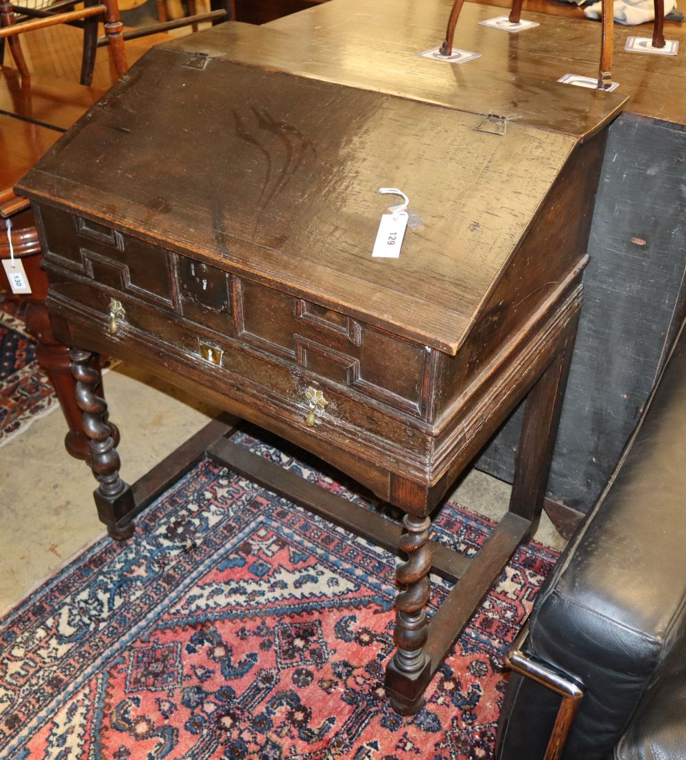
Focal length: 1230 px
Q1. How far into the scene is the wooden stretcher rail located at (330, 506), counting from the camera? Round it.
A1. Looks like 233 centimetres.

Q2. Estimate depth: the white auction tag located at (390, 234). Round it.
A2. Looks like 165 centimetres.

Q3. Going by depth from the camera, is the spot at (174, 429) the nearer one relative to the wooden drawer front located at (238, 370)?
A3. No.

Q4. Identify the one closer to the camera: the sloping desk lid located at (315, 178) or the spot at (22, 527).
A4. The sloping desk lid located at (315, 178).

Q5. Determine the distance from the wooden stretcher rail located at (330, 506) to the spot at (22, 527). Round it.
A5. 61 centimetres

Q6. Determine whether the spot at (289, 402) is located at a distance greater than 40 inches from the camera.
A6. Yes.

